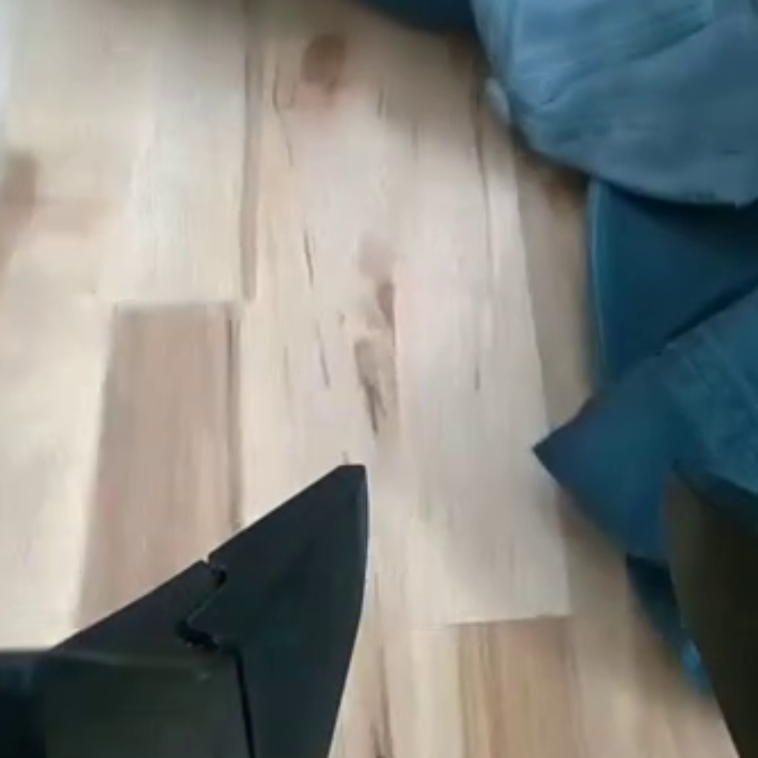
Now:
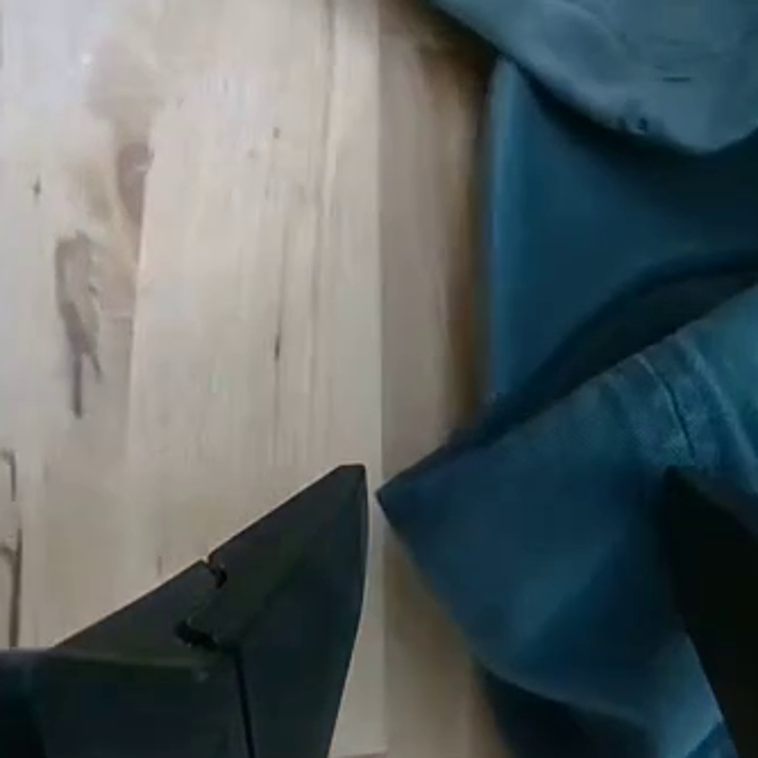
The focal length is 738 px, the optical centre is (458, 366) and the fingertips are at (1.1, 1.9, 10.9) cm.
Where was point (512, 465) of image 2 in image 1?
[601, 426]
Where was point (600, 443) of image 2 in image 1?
[649, 402]
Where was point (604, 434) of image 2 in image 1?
[650, 396]
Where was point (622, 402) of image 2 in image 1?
[659, 374]
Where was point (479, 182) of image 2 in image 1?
[588, 261]
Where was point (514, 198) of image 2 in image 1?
[612, 267]
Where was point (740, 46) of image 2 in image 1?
out of view
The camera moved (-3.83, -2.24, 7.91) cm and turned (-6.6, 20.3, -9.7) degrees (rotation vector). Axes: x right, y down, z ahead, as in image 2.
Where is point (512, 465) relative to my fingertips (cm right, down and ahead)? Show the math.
Match in image 1: (601, 426)
Lens distortion: small
Corrected for the turn = (601, 426) rotated by (6.6, -20.3, 9.7) degrees = (333, 341)
Disparity in x = 333 - 512 = -179 px
Pixels from centre = 333 - 458 = -125 px
Depth = (focal length * move right - pixels from centre * move ahead) / disparity = (738 * (-3.83) - (-125) * 7.91) / (-179) = (-2826.54 - (-988.75)) / (-179) = -1837.79 / (-179) = 10.3 cm
Right of the camera = (x - centre x) * depth / focal length = (512 - 458) * 10.3 / 738 = 0.8 cm
Down from the camera = (y - centre y) * depth / focal length = (465 - 366) * 10.3 / 738 = 1.4 cm
From the fingertips = (right, down, depth) - fingertips = (0.8, 1.4, 10.3) - (1.1, 1.9, 10.9) = (-0.3, -0.5, -0.6) cm
Between the fingers? yes
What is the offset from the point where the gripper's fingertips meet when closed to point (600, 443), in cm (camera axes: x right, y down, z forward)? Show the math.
Match in image 1: (649, 402)
Lens distortion: small
Corrected for the turn = (649, 402) rotated by (6.6, -20.3, 9.7) degrees = (383, 325)
Disparity in x = 383 - 600 = -217 px
Pixels from centre = 383 - 458 = -75 px
Depth = (focal length * move right - pixels from centre * move ahead) / disparity = (738 * (-3.83) - (-75) * 7.91) / (-217) = (-2826.54 - (-593.25)) / (-217) = -2233.29 / (-217) = 10.3 cm
Right of the camera = (x - centre x) * depth / focal length = (600 - 458) * 10.3 / 738 = 2.0 cm
Down from the camera = (y - centre y) * depth / focal length = (443 - 366) * 10.3 / 738 = 1.1 cm
From the fingertips = (right, down, depth) - fingertips = (2.0, 1.1, 10.3) - (1.1, 1.9, 10.9) = (0.9, -0.8, -0.6) cm
Between the fingers? yes
